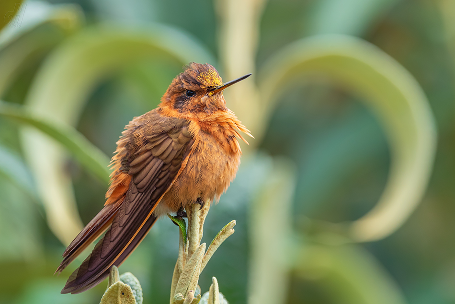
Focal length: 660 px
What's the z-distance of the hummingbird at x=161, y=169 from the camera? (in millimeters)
About 237 mm from the camera.
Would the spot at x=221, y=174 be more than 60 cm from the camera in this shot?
No.
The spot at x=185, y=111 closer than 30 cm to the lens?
Yes.
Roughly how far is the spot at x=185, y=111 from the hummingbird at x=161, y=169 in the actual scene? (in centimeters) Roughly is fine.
It comes to 3 cm.
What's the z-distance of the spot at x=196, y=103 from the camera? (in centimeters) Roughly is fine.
It's 25 cm away.
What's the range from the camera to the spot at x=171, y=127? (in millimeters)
Depth: 245 mm.
